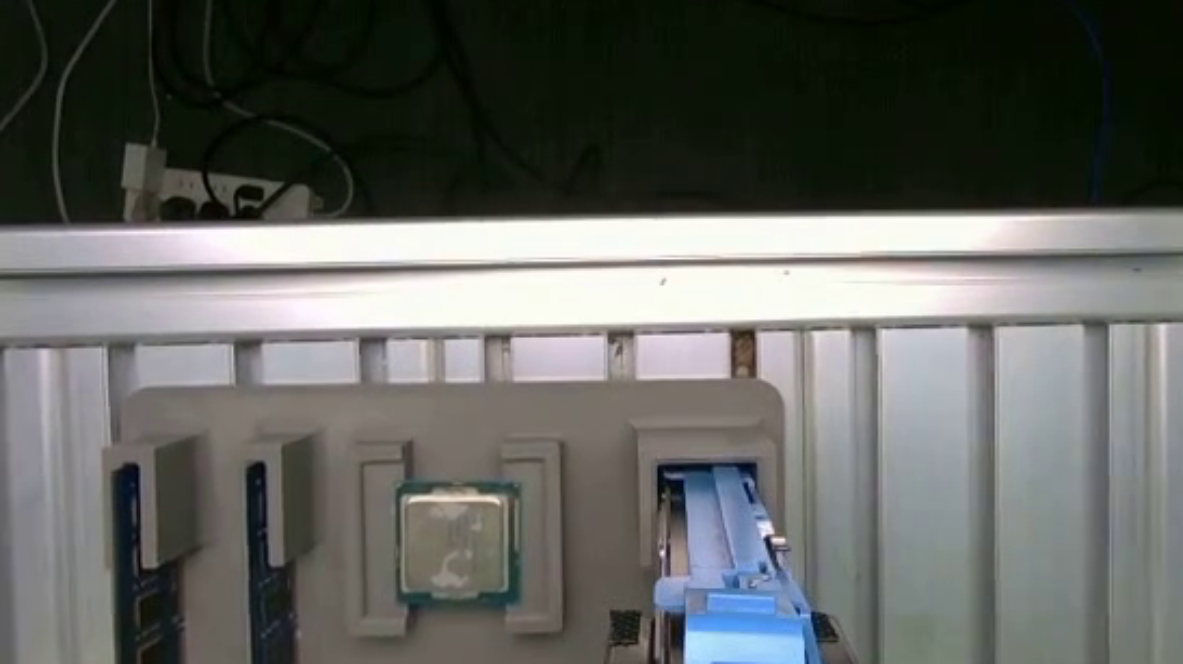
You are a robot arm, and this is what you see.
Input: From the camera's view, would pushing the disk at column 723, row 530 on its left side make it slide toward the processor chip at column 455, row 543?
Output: no
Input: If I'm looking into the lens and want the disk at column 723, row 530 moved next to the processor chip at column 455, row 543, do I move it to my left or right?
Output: right
